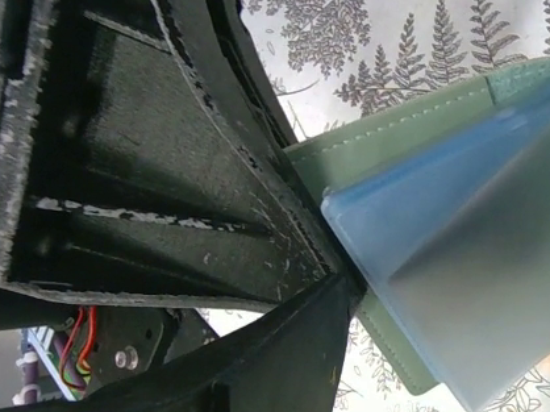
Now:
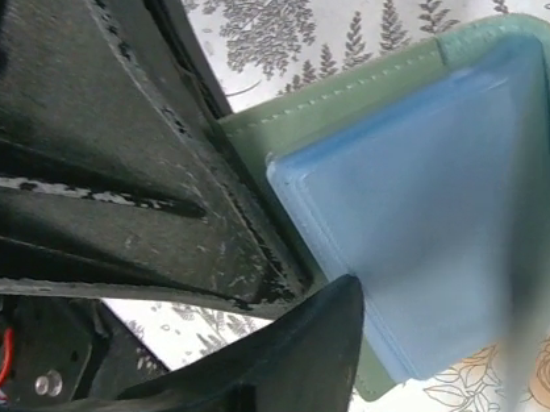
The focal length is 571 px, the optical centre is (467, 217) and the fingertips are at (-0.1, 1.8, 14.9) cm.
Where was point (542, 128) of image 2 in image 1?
out of view
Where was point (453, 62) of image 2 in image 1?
[502, 100]
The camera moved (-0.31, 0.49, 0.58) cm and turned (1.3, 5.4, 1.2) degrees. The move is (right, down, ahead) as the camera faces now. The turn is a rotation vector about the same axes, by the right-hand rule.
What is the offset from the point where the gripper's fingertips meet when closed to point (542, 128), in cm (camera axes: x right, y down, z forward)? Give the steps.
Match in image 1: out of view, so can't triangulate
Depth by eye ≈ 13.9 cm
Right of the camera = (x - centre x) × depth / focal length = (542 - 467) × 13.9 / 571 = 1.8 cm
Down from the camera = (y - centre y) × depth / focal length = (128 - 217) × 13.9 / 571 = -2.2 cm
Offset = (right, down, depth) - fingertips = (1.8, -2.2, 13.9) - (-0.1, 1.8, 14.9) = (1.9, -4.0, -1.0) cm
Between the fingers? no
